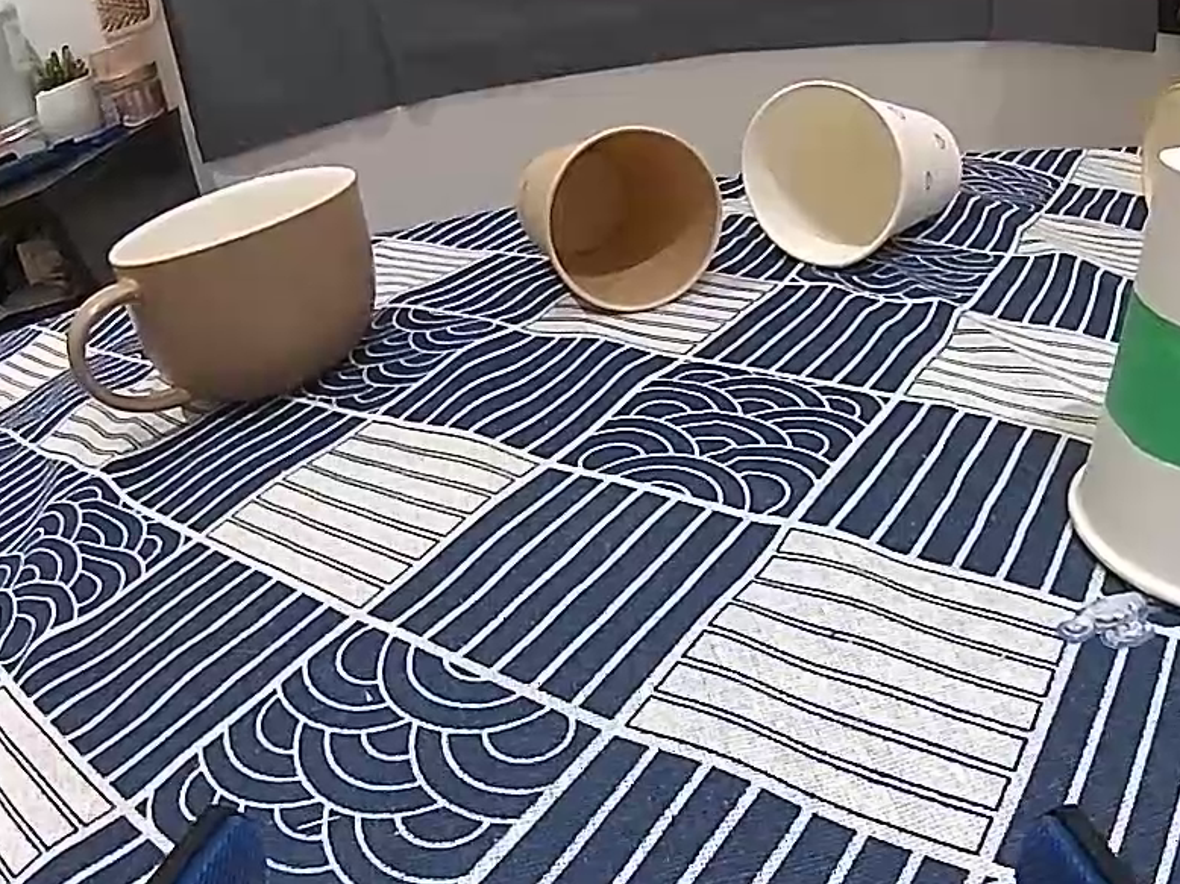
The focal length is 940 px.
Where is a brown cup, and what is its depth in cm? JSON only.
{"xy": [625, 211], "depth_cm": 35.7}
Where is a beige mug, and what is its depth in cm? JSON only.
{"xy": [246, 287], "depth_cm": 28.5}
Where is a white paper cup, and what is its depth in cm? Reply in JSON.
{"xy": [845, 170], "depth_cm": 34.6}
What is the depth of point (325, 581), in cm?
23.1
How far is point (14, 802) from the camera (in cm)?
17.4
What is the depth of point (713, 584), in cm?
21.2
